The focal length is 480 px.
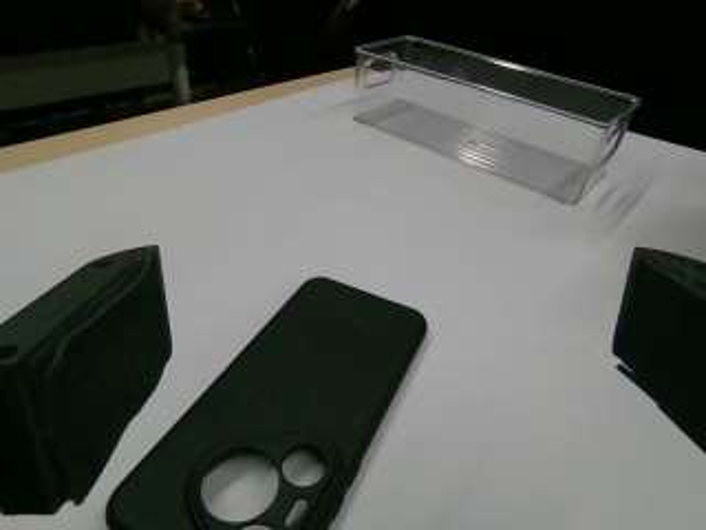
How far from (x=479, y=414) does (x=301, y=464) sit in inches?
3.54

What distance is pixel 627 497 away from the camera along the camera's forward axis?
20.2cm

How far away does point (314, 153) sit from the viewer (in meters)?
0.452

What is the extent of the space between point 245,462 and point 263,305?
100 millimetres

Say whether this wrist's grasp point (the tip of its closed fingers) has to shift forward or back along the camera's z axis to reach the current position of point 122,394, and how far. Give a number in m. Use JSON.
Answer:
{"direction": "back", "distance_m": 0.036}

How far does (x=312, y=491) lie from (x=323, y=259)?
0.166m

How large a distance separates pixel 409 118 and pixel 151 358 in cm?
43.9

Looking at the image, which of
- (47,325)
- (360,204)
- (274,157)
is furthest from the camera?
(274,157)

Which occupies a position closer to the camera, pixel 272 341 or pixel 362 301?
pixel 272 341

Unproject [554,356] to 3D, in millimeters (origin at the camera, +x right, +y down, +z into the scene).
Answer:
(113, 51, 266)

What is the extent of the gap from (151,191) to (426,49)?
343 millimetres

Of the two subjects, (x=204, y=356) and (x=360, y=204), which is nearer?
(x=204, y=356)

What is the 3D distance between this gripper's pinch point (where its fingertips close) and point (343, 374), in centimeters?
13.3

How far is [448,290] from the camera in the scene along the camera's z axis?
12.06 inches

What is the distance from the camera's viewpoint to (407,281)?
12.21 inches

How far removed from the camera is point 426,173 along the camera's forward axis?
1.429ft

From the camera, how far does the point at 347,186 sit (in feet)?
1.328

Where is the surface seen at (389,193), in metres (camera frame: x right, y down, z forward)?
(0.031, -0.060, 0.401)

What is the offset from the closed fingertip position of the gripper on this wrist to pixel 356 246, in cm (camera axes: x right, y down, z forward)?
(-0.9, -1.5, 22.6)

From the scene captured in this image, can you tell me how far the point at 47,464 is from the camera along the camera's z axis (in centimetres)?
6.1

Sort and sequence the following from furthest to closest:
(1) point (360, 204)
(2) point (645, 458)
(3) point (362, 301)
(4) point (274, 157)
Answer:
(4) point (274, 157) → (1) point (360, 204) → (3) point (362, 301) → (2) point (645, 458)

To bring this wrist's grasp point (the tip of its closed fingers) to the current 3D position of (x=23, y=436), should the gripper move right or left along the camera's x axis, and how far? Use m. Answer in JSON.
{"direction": "left", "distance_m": 0.052}

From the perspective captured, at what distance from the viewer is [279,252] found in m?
0.324

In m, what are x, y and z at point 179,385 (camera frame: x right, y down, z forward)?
(-0.084, 0.058, 0.233)

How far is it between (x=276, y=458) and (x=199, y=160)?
0.997ft

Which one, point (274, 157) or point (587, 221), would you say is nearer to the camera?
point (587, 221)

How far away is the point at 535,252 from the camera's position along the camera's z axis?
34.7 cm
